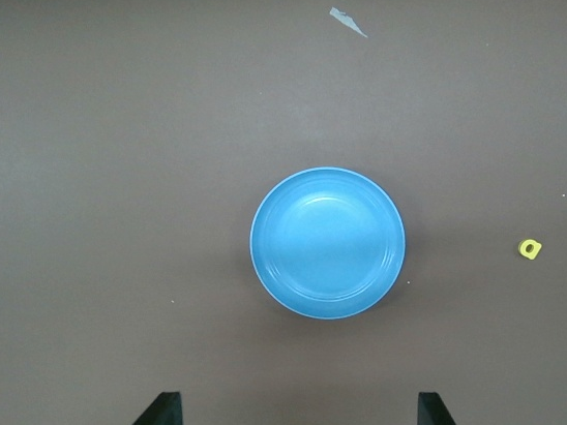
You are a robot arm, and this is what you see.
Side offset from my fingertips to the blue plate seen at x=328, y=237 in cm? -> right 1.3 centimeters
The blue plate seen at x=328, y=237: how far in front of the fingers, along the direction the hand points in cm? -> ~37.2 centimeters
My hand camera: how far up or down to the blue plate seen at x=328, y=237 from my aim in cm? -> up 4.6 centimeters
